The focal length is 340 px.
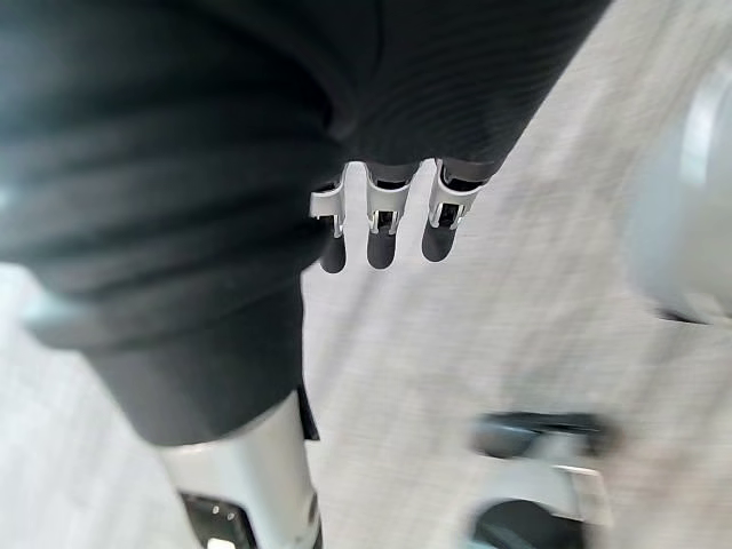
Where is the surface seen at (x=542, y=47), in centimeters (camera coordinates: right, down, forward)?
(3.5, -4.5, 6.4)

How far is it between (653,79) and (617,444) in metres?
0.534

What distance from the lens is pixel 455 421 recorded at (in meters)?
0.607

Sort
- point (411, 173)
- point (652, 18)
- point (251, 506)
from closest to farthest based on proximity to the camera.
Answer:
point (251, 506) → point (411, 173) → point (652, 18)

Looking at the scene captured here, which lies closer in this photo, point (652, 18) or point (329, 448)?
point (652, 18)

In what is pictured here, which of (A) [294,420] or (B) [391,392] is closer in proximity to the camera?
(A) [294,420]

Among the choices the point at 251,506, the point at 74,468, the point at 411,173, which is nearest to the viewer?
the point at 251,506

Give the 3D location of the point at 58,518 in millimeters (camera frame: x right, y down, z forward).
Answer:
(-966, 745, 1101)

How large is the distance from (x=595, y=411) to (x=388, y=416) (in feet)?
1.103

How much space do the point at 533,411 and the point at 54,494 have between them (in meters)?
1.465

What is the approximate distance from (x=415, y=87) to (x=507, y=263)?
559mm

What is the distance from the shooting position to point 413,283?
2.104 feet

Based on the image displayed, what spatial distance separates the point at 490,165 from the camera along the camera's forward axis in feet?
0.376

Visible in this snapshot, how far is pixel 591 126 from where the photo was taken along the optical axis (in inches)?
20.61

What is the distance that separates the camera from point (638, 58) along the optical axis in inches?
19.59

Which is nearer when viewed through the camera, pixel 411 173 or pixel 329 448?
pixel 411 173

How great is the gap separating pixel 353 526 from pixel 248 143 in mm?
815

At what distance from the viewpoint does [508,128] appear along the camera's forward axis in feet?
0.287

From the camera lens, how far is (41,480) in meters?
1.145

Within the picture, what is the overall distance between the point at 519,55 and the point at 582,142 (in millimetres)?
589

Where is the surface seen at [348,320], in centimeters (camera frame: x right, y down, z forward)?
(-1.7, 6.4, 70.0)

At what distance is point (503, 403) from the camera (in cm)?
57.5

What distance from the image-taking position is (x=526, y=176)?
1.845 ft
